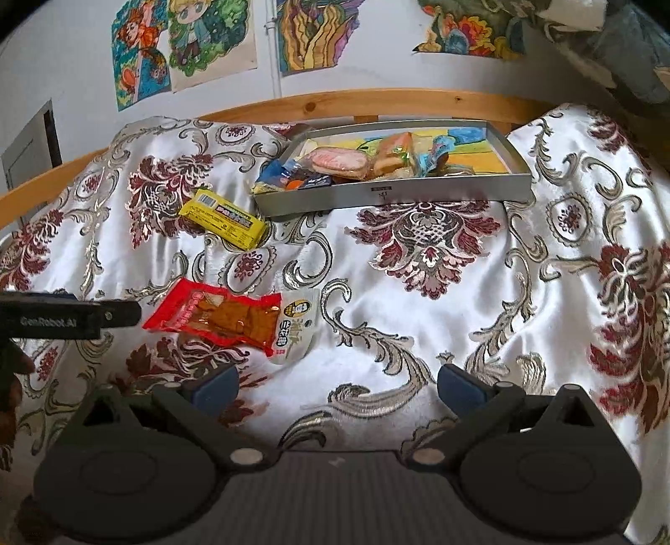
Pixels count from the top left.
camera-to-point at (228, 194) distance: 15.5 in
foreground pick, the point at (227, 330) vs the point at (114, 234): the point at (227, 330)
shallower of the point at (288, 116) and the point at (396, 194): the point at (396, 194)
the point at (457, 386) range from camera: 4.2 in
